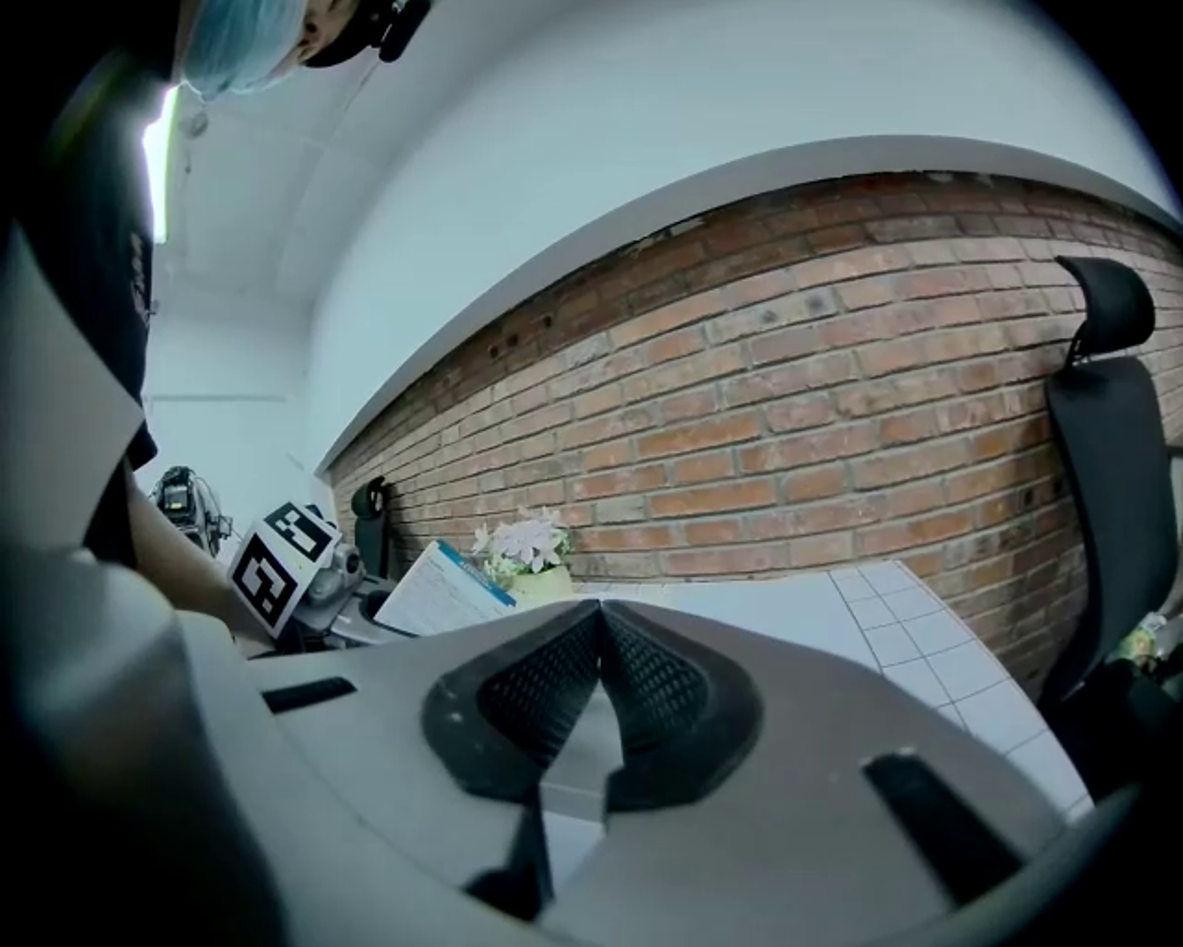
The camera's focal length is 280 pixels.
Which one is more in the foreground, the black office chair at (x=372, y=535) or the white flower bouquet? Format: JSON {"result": "white flower bouquet"}
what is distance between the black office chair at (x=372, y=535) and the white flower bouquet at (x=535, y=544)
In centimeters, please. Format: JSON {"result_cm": 101.2}
